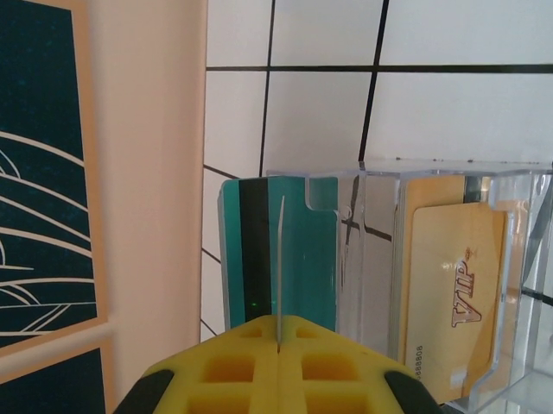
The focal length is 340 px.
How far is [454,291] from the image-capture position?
0.13 m

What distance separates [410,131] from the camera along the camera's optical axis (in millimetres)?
194

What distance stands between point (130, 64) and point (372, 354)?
1.126ft

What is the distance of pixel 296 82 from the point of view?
10.01 inches

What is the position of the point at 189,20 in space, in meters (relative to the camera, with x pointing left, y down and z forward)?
(0.085, -0.189, 0.339)

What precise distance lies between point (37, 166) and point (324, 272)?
28.7cm

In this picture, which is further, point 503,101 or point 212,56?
point 212,56

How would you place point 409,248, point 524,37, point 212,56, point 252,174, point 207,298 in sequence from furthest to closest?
point 207,298
point 212,56
point 252,174
point 524,37
point 409,248

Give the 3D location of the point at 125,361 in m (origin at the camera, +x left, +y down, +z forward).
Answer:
(0.185, 0.190, 0.420)

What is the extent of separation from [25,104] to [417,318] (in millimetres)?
332

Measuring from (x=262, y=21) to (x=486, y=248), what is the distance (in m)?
0.23

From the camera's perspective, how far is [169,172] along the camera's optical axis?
381 mm

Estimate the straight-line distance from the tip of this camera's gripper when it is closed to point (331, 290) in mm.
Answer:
63

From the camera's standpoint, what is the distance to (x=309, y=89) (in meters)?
0.25

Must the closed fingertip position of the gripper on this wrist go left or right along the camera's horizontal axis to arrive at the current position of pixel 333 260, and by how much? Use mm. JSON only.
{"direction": "right", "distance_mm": 24}

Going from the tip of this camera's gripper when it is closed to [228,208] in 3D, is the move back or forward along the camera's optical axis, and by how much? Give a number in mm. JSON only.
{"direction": "forward", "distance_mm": 40}

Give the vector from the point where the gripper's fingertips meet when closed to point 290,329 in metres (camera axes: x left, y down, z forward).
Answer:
(-0.002, -0.005, -0.012)

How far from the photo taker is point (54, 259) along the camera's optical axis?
0.33 m

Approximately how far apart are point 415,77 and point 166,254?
0.33m

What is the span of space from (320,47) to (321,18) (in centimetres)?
1.8

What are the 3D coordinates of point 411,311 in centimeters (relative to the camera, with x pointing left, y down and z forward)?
(-5.1, 3.9, 12.8)

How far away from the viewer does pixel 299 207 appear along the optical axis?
0.14 meters

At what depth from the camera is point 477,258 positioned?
0.439 feet

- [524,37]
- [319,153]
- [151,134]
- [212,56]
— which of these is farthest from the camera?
[151,134]

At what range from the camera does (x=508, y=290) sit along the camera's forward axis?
0.17 m

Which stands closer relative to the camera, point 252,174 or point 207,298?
point 252,174

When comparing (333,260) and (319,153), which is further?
(319,153)
